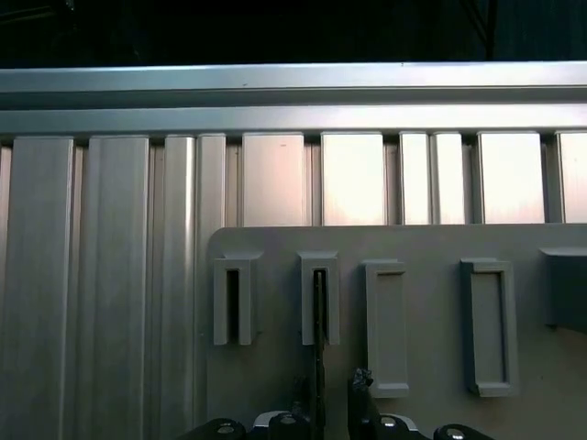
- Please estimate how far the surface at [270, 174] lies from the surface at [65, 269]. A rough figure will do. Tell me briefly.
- That's roughly 4 inches.
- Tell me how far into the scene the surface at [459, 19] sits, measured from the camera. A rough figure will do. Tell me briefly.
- Around 39 inches.
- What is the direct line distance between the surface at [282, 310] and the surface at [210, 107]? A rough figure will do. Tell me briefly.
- Best guess: 4 inches.
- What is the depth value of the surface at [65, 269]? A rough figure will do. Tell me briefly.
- The surface at [65, 269] sits about 7 inches away.
